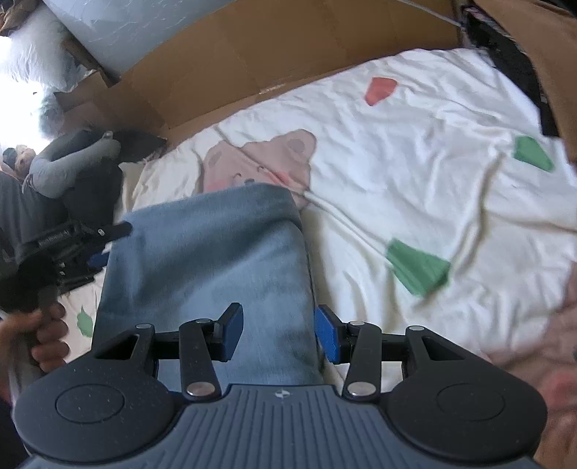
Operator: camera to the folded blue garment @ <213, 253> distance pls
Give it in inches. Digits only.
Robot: 10.6
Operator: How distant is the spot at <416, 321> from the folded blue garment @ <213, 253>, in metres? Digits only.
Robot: 0.201
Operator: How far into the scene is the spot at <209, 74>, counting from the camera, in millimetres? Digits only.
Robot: 515
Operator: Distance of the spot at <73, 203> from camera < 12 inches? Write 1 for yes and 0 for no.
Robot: 0
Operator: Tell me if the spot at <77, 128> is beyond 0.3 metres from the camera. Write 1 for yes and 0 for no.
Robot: 1
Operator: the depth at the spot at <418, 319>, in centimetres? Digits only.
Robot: 20.3
